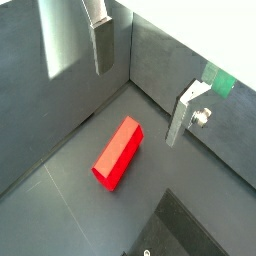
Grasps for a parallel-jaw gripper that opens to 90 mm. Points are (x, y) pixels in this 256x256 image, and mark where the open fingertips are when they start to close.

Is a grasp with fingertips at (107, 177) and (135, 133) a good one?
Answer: No

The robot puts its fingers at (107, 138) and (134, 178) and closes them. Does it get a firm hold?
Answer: Yes

